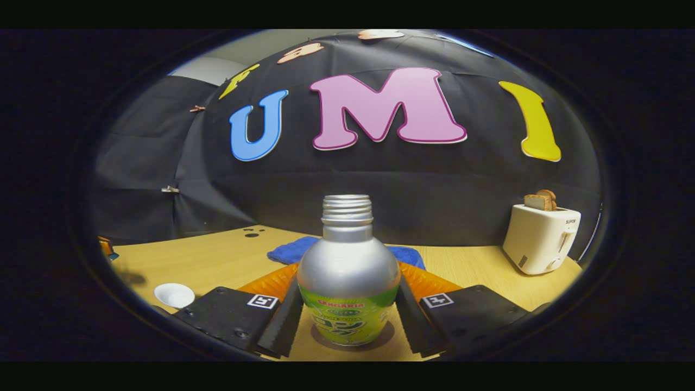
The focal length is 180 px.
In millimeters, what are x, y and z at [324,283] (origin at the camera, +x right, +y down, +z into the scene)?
(-13, 51, 84)

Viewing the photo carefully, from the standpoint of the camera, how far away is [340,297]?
0.080 meters

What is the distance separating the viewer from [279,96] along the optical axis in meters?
0.435

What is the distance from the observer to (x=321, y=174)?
0.458 m

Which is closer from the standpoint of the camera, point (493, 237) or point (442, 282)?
point (442, 282)

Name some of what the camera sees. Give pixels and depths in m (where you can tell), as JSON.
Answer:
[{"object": "uncapped bottle", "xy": [348, 282], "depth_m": 0.082}, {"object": "teacup", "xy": [174, 295]}, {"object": "white toaster", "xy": [542, 238]}]

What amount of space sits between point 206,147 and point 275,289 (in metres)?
0.901

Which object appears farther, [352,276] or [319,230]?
[319,230]

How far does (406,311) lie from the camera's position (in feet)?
0.248

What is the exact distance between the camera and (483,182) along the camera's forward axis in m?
0.316

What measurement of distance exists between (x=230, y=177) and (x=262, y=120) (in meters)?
0.298

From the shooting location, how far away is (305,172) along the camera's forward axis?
472 millimetres

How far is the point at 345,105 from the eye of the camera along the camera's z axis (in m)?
0.376

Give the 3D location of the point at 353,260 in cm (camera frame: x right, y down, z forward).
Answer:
(0.3, 3.7, 8.8)

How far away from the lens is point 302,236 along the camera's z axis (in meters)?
0.536

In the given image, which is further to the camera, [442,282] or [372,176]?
[372,176]

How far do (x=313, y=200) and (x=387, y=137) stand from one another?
0.935ft

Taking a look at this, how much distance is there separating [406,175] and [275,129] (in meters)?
0.417
